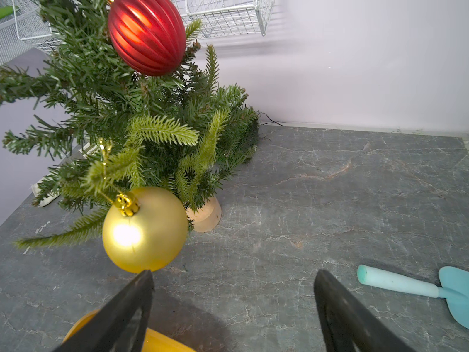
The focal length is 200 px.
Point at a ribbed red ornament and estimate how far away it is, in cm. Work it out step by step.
Position in the image: (145, 23)
Edge pixels: (110, 37), (185, 37)
Apparent size = 185 - 110 = 75 px
Actual size ≈ 5.4 cm
Distance from the camera = focal length * actual size / apparent size = 200 * 5.4 / 75 = 14.4 cm
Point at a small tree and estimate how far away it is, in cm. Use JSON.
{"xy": [174, 127], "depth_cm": 16.5}
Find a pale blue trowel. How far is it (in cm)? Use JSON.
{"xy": [463, 284], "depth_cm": 29.1}
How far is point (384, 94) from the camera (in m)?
0.428
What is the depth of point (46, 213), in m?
0.544
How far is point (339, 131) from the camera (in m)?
0.516
